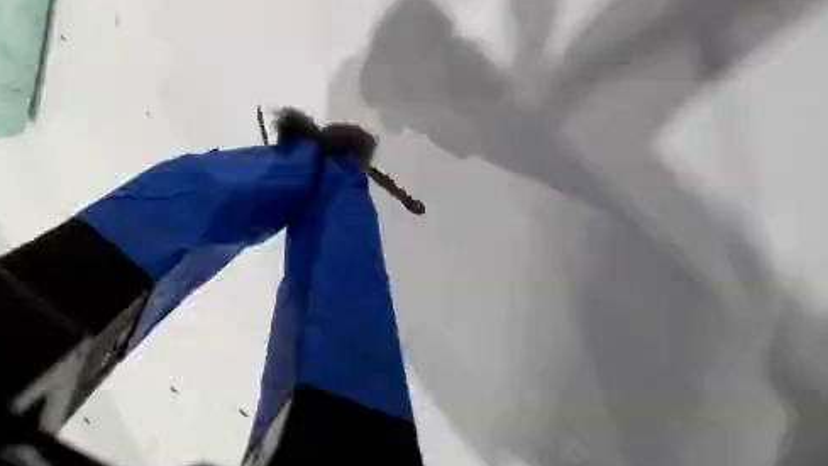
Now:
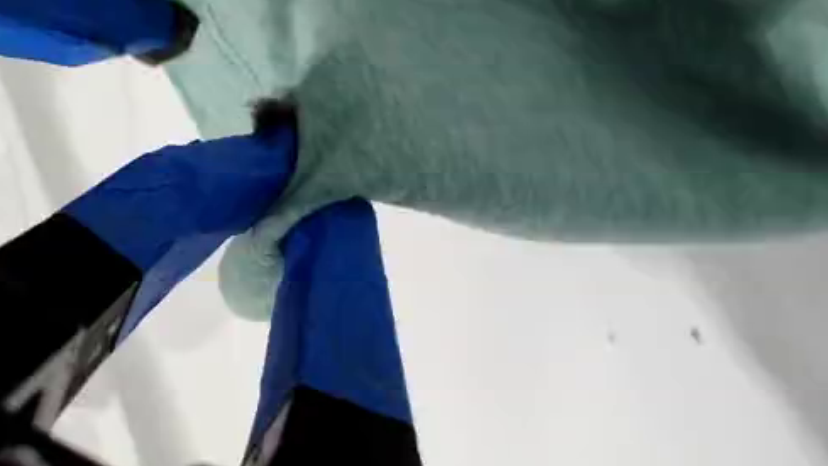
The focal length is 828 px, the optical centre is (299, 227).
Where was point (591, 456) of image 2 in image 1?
[71, 184]
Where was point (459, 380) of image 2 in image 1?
[10, 195]
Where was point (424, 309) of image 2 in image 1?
out of view
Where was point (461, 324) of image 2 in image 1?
out of view
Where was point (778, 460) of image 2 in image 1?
[124, 81]
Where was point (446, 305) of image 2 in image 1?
out of view
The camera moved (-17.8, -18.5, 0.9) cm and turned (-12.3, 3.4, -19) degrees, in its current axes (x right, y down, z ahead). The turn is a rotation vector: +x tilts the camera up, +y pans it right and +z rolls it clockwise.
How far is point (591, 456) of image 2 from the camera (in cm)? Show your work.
Same point in image 1: (71, 184)
Lens distortion: small
Without the rotation = (71, 184) rotated by (12.3, -3.4, 19) degrees = (65, -85)
Shift in y = -85 − 456 = -541 px
Pixels from centre = -85 − 227 = -312 px
Depth = (focal length × move down − pixels from centre × move ahead) ÷ shift = (828 × (-18.5) − (-312) × 0.9) ÷ (-541) = (-15318 − (-280.8)) ÷ (-541) = -15037.2 ÷ (-541) = 27.8 cm
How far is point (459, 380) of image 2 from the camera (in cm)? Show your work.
Same point in image 1: (10, 195)
Lens distortion: small
Without the rotation = (10, 195) rotated by (12.3, -3.4, 19) degrees = (-1, -96)
Shift in y = -96 − 380 = -476 px
Pixels from centre = -96 − 227 = -323 px
Depth = (focal length × move down − pixels from centre × move ahead) ÷ shift = (828 × (-18.5) − (-323) × 0.9) ÷ (-476) = (-15318 − (-290.7)) ÷ (-476) = -15027.3 ÷ (-476) = 31.6 cm
